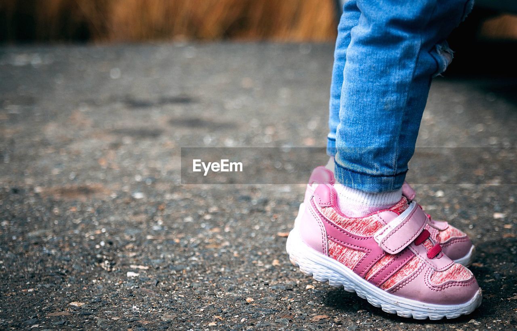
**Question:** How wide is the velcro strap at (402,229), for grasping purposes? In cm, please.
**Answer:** 2.5 centimeters.

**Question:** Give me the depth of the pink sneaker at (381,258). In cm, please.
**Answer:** 69.0 centimeters.

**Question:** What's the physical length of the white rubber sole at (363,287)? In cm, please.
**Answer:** 17.1 centimeters.

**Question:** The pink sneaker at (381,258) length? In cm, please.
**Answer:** 17.6 centimeters.

